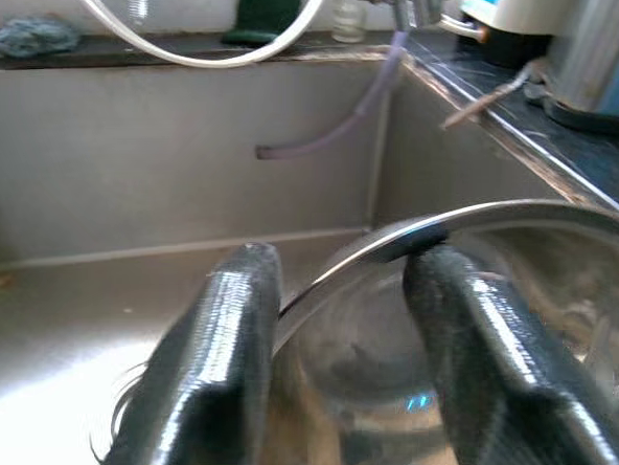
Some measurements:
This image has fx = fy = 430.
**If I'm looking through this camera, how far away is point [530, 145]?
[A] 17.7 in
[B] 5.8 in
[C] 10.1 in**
[C] 10.1 in

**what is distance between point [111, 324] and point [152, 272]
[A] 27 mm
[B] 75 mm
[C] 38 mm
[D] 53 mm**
[B] 75 mm

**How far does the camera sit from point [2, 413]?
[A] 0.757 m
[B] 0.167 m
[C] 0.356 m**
[C] 0.356 m

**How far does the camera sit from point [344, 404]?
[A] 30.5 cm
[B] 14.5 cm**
[B] 14.5 cm

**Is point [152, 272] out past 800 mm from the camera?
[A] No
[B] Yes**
[A] No

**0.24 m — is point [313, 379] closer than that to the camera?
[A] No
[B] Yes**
[B] Yes

